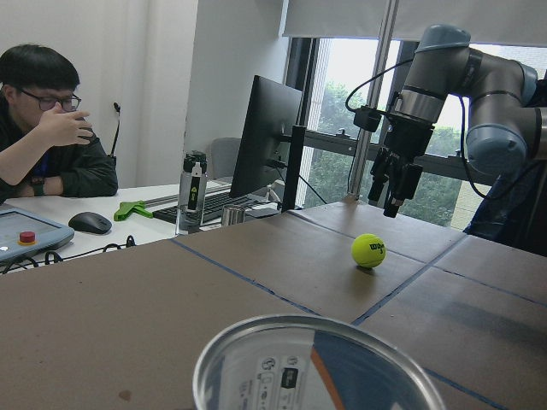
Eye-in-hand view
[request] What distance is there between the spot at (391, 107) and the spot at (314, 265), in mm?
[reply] 321 mm
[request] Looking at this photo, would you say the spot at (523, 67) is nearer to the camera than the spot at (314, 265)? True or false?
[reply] true
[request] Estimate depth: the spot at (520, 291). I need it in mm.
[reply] 801 mm
